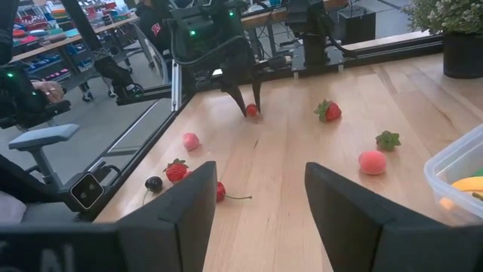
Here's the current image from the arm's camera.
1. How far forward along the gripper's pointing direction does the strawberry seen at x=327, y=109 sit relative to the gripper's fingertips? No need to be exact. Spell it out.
thirty-two centimetres
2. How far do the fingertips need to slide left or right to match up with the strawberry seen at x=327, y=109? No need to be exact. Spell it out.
fourteen centimetres right
